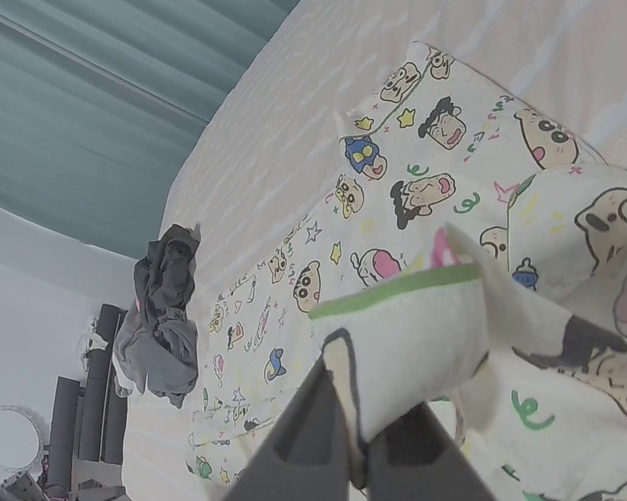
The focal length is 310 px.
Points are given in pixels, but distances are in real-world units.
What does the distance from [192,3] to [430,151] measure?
1.486 m

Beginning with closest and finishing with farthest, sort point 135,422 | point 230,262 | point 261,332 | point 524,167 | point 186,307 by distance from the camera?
1. point 524,167
2. point 261,332
3. point 230,262
4. point 186,307
5. point 135,422

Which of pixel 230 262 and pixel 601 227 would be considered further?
pixel 230 262

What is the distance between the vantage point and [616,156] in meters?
0.125

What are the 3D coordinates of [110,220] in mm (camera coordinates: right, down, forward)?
(-1546, -165, 2182)

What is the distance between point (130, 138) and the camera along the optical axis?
5.387 ft

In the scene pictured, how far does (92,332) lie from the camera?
222.5 centimetres

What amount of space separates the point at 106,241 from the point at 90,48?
1.601 meters

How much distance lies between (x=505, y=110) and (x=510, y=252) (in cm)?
9.8

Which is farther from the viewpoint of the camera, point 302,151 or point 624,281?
point 302,151

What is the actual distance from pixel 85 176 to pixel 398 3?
2.220 m

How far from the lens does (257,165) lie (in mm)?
620

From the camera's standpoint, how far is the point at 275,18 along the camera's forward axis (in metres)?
1.204

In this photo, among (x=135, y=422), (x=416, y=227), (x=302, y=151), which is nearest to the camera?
(x=416, y=227)

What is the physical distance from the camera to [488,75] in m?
0.204

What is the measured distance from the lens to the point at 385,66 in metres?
0.331

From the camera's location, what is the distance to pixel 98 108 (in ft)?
4.761

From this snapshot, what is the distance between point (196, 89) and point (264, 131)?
1116mm

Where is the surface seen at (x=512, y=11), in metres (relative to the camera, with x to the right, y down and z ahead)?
(0.162, -0.188, 0.175)

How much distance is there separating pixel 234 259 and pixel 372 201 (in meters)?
0.345

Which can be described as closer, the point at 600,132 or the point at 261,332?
the point at 600,132

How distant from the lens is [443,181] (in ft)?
0.750

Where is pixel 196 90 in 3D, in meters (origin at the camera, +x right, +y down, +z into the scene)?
(-0.643, -0.813, 1.468)
